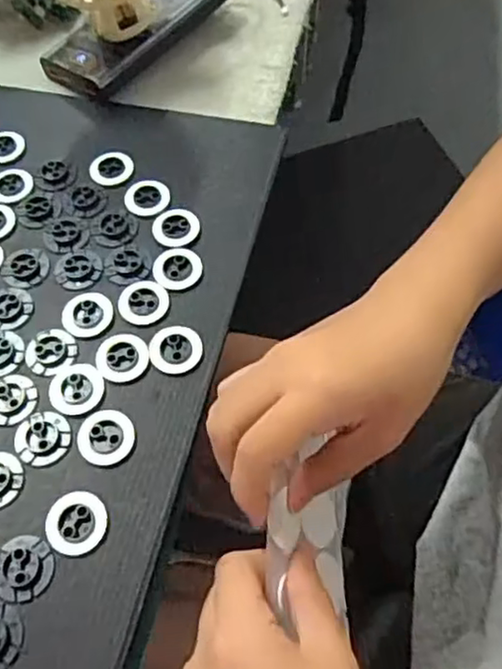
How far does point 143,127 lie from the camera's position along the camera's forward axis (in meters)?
0.434

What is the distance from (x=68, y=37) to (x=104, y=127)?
102mm

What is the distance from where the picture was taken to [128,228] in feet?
1.280

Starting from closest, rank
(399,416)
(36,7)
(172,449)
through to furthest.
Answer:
1. (399,416)
2. (172,449)
3. (36,7)

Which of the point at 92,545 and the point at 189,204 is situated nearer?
the point at 92,545

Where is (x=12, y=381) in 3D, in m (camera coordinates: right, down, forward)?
(-0.127, 0.025, 0.338)

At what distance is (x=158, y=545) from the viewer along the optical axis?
0.985ft

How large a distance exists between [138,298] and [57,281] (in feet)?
0.167

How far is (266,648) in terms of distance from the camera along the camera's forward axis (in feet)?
0.789

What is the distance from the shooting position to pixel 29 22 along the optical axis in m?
0.486

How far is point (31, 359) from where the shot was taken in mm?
344

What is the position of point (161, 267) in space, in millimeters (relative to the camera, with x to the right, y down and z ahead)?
(-53, -39, 374)

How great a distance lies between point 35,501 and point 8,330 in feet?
0.327

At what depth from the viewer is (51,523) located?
0.982 feet

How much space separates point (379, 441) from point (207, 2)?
37.1cm

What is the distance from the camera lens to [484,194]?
35.3 centimetres

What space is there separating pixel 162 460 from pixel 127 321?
0.083 m

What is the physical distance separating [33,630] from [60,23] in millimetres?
435

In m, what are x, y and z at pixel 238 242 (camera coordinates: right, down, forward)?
(-0.008, -0.056, 0.387)

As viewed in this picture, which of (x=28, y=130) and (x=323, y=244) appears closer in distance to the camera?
(x=28, y=130)

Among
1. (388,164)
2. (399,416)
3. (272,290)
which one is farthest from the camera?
(388,164)

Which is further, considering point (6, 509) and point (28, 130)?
point (28, 130)

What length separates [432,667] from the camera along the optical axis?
401 mm
